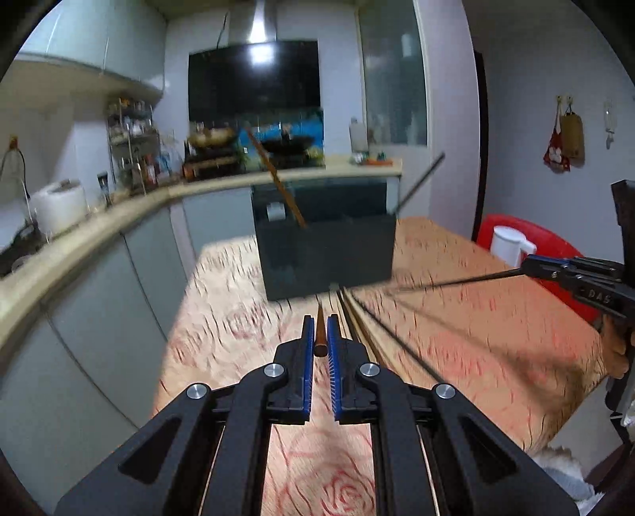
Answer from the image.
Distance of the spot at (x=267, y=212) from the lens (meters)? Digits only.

0.302

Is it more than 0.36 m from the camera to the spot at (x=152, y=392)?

yes

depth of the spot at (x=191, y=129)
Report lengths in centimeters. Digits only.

131.9

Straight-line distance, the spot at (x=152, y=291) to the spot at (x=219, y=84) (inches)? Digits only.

49.6

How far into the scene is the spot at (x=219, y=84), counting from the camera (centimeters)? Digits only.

112.7

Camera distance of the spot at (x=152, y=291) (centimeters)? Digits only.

80.3

